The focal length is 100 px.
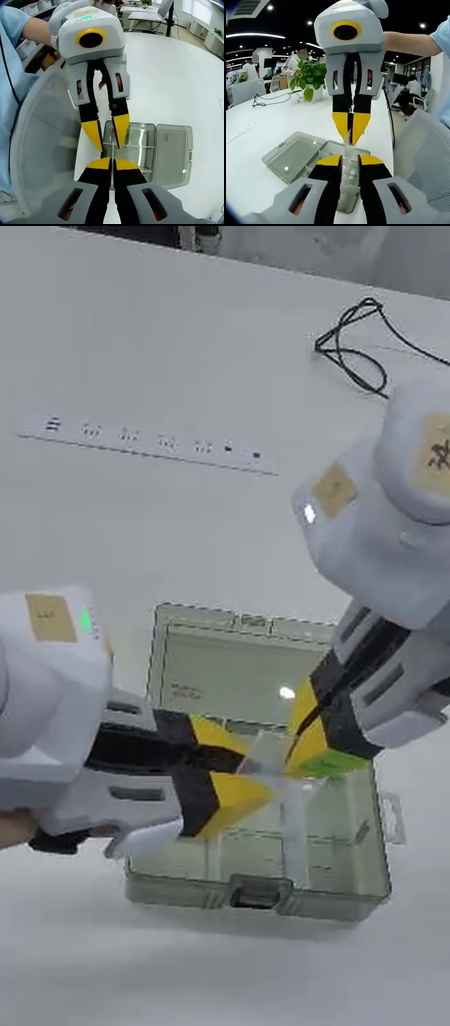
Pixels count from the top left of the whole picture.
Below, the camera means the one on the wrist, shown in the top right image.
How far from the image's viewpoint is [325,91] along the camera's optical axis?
102.0cm

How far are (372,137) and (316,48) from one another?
5392 millimetres

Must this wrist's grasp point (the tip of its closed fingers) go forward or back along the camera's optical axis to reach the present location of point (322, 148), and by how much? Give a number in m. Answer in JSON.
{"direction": "forward", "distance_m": 0.118}

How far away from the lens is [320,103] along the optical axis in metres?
0.67

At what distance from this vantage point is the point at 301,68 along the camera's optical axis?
0.61 meters

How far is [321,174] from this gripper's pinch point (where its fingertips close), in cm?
5.5

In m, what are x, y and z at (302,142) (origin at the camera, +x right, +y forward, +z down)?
(-0.107, 0.267, 0.089)

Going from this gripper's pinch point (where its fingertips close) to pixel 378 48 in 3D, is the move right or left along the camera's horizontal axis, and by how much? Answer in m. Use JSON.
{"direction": "right", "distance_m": 0.030}

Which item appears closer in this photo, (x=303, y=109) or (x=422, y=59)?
(x=303, y=109)

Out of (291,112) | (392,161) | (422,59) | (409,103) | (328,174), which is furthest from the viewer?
(422,59)

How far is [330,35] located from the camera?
0.251 ft

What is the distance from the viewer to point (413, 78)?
2.10 m

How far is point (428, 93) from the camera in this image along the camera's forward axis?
160.4 cm

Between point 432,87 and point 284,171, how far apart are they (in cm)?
297.8

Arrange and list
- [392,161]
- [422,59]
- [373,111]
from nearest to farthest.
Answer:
[392,161] → [373,111] → [422,59]

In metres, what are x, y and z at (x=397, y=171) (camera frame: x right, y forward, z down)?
(0.172, 0.217, 0.182)

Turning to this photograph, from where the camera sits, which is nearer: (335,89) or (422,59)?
(335,89)

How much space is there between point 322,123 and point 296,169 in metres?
0.26

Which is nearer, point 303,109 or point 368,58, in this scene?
point 368,58

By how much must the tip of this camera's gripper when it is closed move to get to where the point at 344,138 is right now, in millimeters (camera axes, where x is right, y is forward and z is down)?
(-9, 8, -24)

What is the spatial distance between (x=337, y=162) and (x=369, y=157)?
3.5 cm

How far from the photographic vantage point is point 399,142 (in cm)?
28.9

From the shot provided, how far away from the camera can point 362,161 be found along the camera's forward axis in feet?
0.29

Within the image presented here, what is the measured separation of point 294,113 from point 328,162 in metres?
0.46

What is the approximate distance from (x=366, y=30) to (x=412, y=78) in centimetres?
308.9

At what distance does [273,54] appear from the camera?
11.724 feet

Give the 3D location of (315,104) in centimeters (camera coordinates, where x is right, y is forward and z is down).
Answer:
(-14.9, 64.6, -5.1)
